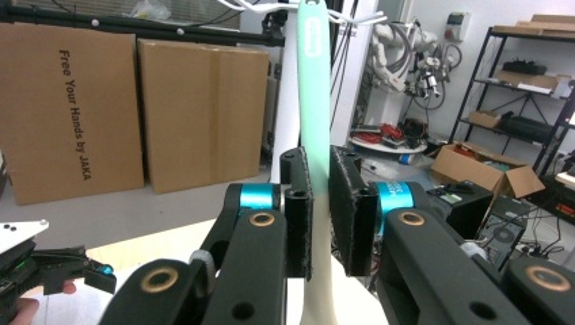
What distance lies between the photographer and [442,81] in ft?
9.56

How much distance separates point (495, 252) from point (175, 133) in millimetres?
1850

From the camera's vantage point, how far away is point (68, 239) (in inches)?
57.86

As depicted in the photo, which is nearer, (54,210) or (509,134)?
(54,210)

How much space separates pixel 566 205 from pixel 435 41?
1.73 metres

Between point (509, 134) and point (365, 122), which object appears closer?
point (509, 134)

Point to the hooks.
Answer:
(271, 7)

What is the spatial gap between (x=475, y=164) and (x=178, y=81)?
213.2cm

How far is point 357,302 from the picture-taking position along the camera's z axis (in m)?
0.49

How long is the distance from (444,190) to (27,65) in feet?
7.06

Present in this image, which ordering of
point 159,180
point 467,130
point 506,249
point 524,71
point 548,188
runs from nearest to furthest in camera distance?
point 506,249 → point 159,180 → point 548,188 → point 524,71 → point 467,130

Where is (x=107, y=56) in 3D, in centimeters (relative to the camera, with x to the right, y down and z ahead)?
(-94.5, -55.9, 154.2)

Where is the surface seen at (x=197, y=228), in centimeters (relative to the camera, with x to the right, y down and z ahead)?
(-19.5, 14.4, 63.8)

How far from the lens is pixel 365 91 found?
9.766ft

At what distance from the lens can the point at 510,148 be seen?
2.67 metres

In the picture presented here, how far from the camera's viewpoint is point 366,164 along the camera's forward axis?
267.6cm

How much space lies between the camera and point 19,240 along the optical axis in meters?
0.30

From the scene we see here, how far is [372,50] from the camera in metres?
2.64

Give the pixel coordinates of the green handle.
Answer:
(312, 102)
